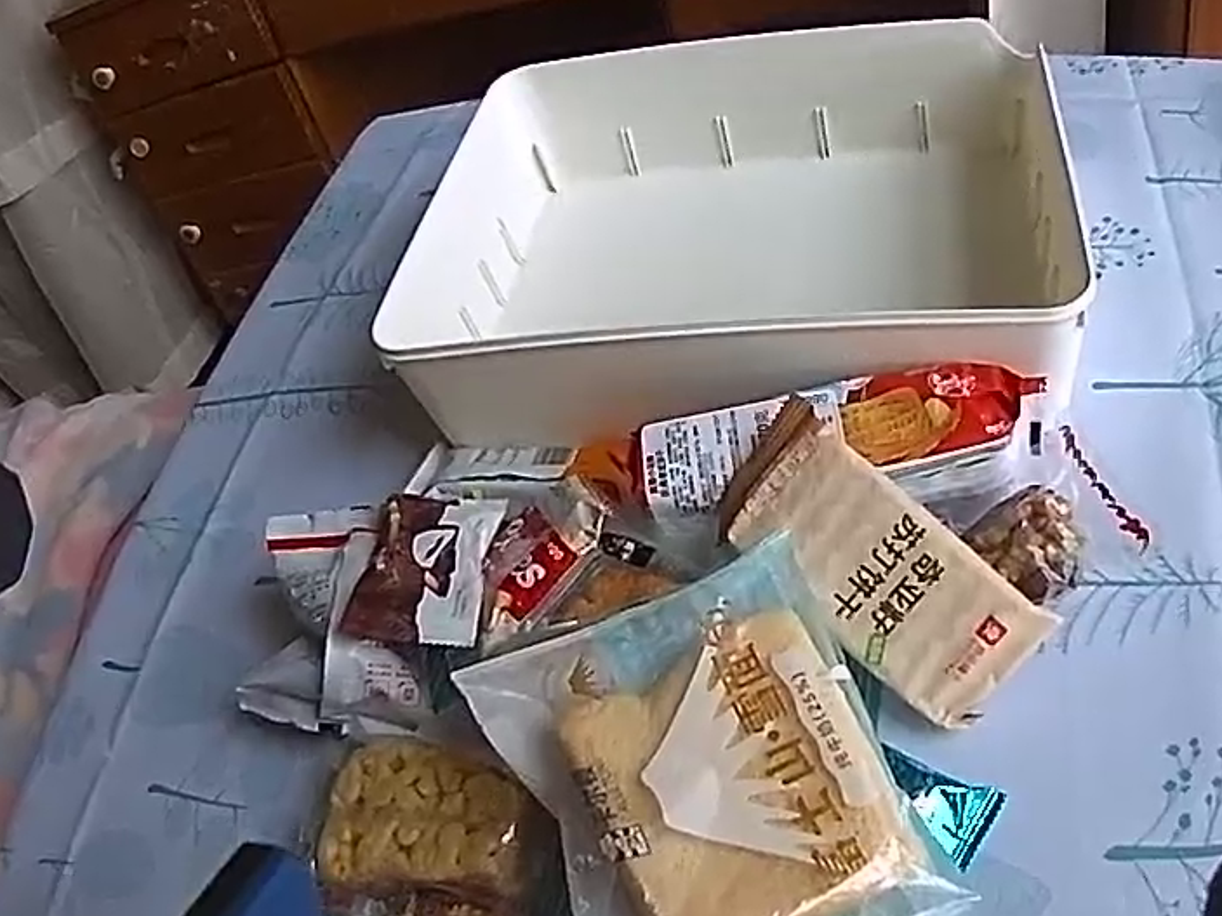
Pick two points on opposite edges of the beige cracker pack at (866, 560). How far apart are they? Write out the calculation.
Real size ≈ 11.6 cm
Edges: (767, 473), (1002, 680)
Size in pixels = √((1002 - 767)² + (680 - 473)²) = 313 px
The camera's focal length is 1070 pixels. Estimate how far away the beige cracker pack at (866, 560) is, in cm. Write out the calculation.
Distance from the camera = focal length × real size / size in pixels = 1070 × 11.6 / 313 = 39.7 cm
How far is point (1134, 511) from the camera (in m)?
0.436
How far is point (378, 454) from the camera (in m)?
0.533
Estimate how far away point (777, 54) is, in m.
0.556
